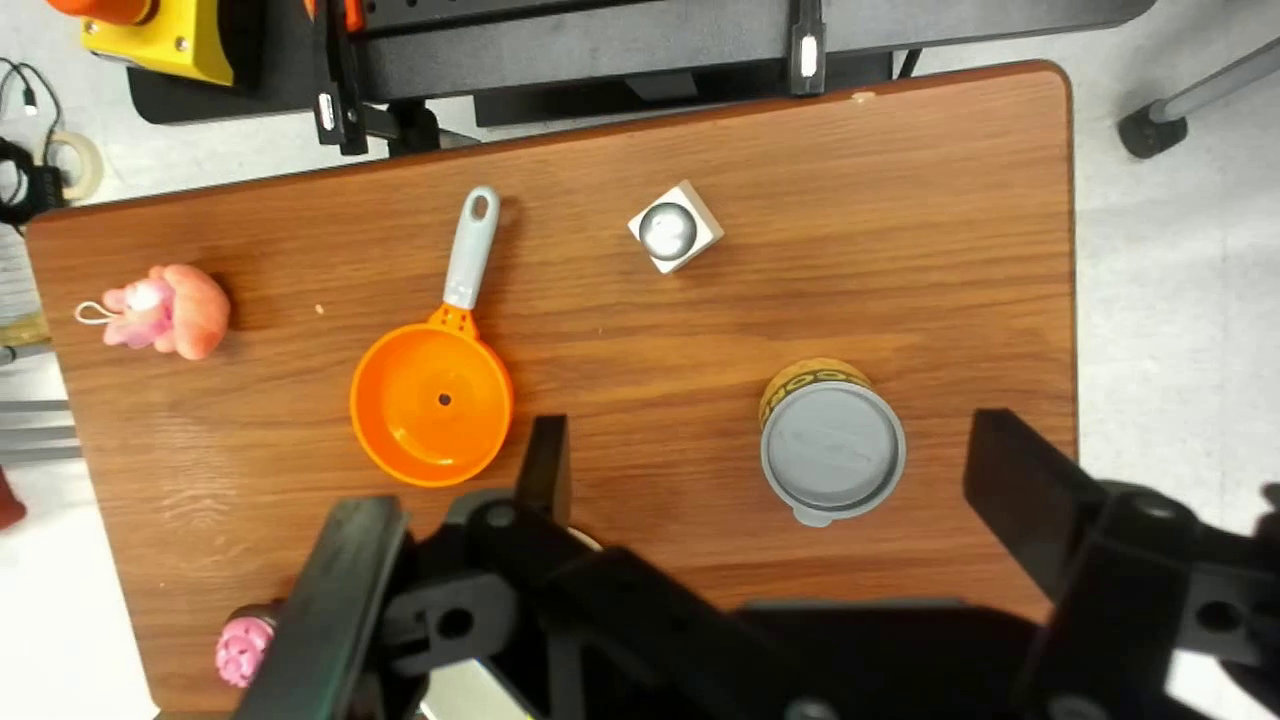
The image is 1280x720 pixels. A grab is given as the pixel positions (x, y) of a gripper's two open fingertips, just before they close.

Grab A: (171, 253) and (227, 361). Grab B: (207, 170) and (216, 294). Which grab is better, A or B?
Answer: A

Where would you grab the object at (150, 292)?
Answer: [[160, 245], [173, 363]]

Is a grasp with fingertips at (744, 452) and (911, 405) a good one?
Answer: Yes

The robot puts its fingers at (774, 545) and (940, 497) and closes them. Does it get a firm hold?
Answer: No

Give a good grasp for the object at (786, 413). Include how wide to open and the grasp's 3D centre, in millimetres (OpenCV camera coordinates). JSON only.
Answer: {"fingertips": [[743, 451], [911, 404]], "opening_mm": 86, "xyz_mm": [95, 35, 372]}

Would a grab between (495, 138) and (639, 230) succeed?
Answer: No

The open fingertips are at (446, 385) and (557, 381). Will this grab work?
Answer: Yes

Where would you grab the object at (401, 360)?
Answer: [[401, 312], [534, 399]]

